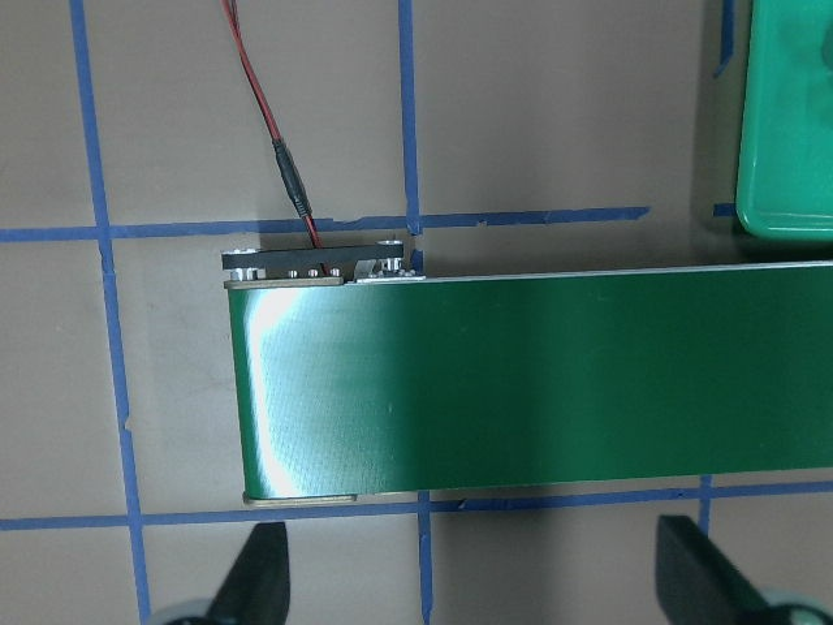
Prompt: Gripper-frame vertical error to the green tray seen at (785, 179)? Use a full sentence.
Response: The gripper's vertical error to the green tray seen at (785, 179), expressed in its own frame, is 5in up.

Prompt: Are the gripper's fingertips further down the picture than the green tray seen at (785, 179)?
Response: Yes.

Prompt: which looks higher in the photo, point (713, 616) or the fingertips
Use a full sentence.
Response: The fingertips are higher in the photo.

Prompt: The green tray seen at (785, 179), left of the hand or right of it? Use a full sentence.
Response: To reach the green tray seen at (785, 179), the hand has to go right.

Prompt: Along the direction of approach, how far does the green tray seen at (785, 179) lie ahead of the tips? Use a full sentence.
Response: Ignoring sideways offset, the green tray seen at (785, 179) is ahead of the fingertips along the tool axis by 13in.

